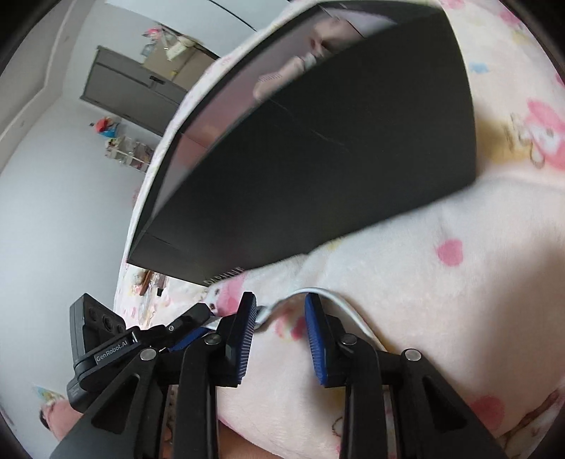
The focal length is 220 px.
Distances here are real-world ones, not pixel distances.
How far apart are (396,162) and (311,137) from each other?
0.122ft

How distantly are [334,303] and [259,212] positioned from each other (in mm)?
62

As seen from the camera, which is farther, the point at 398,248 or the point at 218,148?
the point at 398,248

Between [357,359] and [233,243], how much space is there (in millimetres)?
97

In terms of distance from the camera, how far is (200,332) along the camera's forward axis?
17.6 centimetres

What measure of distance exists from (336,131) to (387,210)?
5.4 centimetres

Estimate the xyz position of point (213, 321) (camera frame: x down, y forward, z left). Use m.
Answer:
(0.072, 0.183, 0.060)

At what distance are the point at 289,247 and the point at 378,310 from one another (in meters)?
0.066

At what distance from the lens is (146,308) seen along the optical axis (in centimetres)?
36.8

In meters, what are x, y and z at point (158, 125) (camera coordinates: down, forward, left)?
(-1.488, 2.196, 1.556)

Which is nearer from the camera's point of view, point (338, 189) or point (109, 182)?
point (338, 189)

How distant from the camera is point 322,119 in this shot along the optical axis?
64 mm

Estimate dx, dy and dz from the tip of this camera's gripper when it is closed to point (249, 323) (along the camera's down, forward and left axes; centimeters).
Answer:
(0.1, -3.3, 1.5)

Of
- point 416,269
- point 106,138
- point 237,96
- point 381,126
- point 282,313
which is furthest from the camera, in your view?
point 106,138

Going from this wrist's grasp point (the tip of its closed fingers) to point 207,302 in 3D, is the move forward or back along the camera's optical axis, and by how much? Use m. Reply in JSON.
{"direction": "forward", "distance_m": 0.071}

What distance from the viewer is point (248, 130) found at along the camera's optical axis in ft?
0.223

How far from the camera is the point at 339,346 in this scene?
74 millimetres

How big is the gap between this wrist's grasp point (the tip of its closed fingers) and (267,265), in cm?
3.8

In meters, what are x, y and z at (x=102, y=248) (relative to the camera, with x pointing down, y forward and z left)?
(0.064, 1.603, 1.723)

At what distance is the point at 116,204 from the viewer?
1814mm

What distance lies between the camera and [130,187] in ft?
6.485

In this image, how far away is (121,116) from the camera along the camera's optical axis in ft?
6.238

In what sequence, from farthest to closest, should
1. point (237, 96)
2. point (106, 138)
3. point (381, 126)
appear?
1. point (106, 138)
2. point (237, 96)
3. point (381, 126)

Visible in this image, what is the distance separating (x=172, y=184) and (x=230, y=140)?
8.78 inches

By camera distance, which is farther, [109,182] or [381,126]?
[109,182]

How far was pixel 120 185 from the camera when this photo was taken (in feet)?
6.167

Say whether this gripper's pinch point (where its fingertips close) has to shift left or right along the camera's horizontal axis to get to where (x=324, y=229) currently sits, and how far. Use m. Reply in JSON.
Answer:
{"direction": "right", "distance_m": 0.023}
